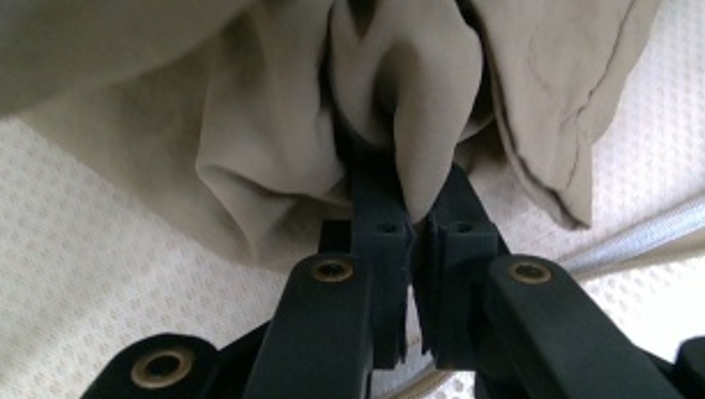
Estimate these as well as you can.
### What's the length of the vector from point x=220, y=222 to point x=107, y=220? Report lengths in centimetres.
It comes to 3.4 cm.

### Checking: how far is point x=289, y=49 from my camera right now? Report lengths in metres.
Its depth is about 0.087 m.

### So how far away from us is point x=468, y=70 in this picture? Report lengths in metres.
It's about 0.081 m away.

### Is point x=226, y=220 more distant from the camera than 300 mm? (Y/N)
N

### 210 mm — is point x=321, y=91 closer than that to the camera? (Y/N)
Y

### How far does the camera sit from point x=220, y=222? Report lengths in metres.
Maybe 0.122 m.

